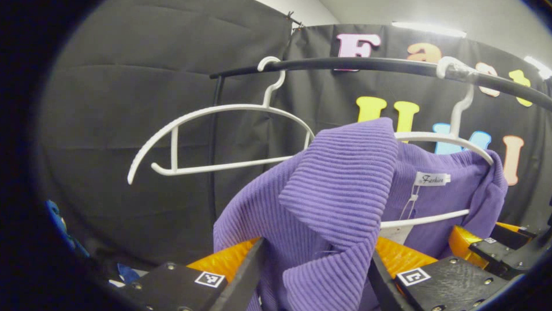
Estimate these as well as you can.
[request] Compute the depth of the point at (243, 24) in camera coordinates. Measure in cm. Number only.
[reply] 88.2
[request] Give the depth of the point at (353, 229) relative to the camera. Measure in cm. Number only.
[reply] 7.3
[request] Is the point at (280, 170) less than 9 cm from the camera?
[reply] no
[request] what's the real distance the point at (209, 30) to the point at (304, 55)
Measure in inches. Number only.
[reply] 25.9
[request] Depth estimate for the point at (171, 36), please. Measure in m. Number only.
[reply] 0.634
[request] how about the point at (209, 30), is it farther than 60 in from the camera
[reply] no
